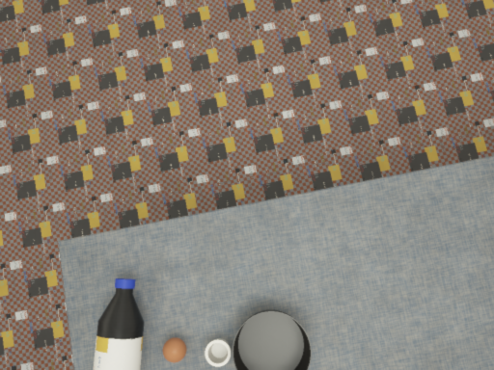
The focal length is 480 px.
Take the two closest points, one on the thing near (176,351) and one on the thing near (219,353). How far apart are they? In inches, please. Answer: 1.2
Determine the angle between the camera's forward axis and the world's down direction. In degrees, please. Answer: 10
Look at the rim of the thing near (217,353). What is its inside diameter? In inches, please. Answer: 1.2
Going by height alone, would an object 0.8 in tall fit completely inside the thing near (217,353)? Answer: Yep
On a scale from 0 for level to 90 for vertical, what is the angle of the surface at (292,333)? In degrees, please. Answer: 0
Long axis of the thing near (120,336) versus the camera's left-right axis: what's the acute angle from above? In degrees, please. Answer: 87
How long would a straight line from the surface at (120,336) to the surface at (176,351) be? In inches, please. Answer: 3.4
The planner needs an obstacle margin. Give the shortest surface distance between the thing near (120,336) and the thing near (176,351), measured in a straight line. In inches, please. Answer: 1.2
